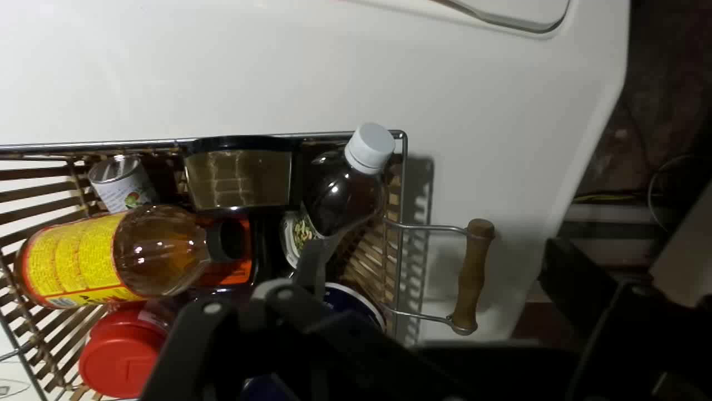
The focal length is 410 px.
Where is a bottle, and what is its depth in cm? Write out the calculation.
Pixel: (132, 255)
Opposite edges: (15, 275), (240, 235)
Span in pixels = sqrt((240 - 15)^2 + (275 - 235)^2) = 229 px
Actual span: about 17.2 cm
Distance from the camera = focal length * actual span / span in pixels = 410 * 17.2 / 229 = 30.8 cm
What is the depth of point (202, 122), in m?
0.377
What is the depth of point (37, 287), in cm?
30.8
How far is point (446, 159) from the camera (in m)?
0.417
